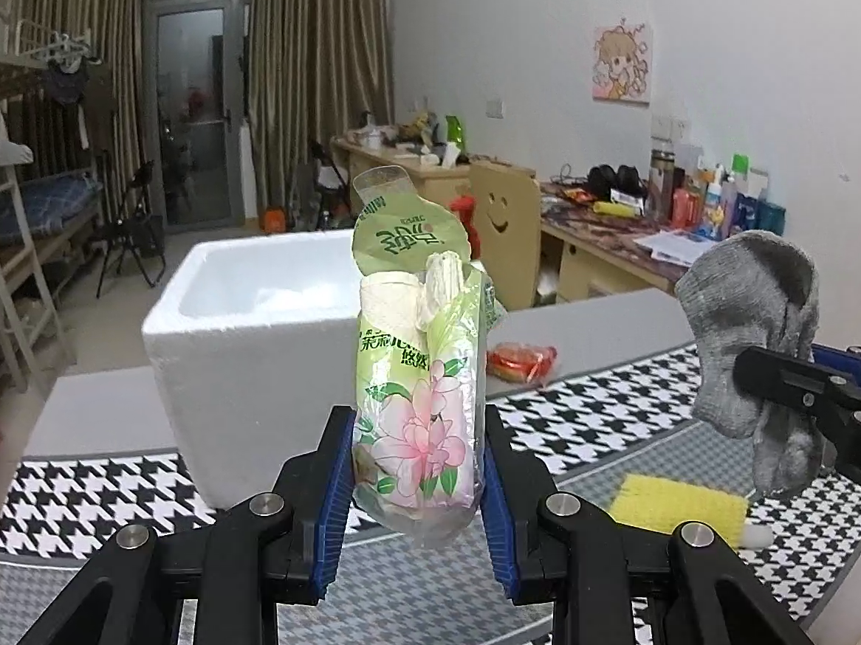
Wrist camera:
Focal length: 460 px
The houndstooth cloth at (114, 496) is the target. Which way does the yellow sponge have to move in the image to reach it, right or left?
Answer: left
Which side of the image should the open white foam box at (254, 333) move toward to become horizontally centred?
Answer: right
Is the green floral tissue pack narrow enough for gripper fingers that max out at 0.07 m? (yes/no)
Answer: Yes
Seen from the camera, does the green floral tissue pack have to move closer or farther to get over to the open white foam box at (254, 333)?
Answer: farther
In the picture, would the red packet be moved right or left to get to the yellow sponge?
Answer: right
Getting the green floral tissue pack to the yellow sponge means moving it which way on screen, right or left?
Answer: right
